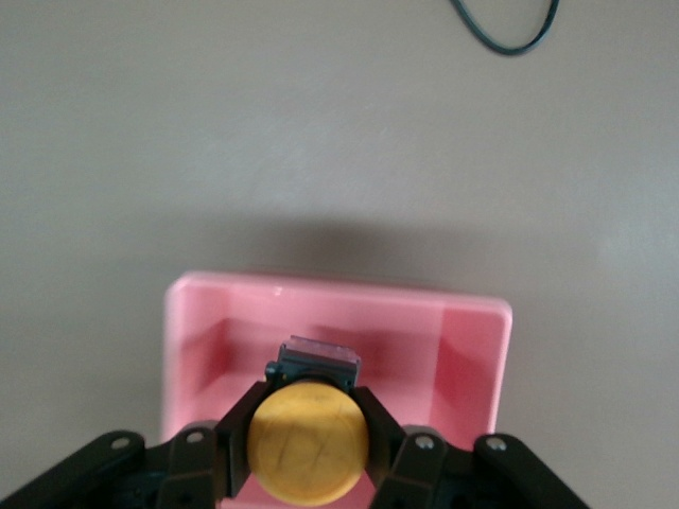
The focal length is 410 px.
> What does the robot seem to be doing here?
Putting something into a container, or taking it out
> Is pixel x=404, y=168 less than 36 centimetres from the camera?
Yes
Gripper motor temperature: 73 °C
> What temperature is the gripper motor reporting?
73 °C
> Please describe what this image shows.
A black gripper holds a round yellow object over a pink rectangular bin on a plain grey surface, with a dark curved loop at the top edge.
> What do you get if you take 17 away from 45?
28
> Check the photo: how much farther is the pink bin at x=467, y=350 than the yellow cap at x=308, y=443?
Approximately 10.0 centimetres
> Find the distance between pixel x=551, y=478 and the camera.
Approximately 9.3 centimetres
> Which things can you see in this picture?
A yellow round object, a pink bin, a black gripper and a dark cable-like loop
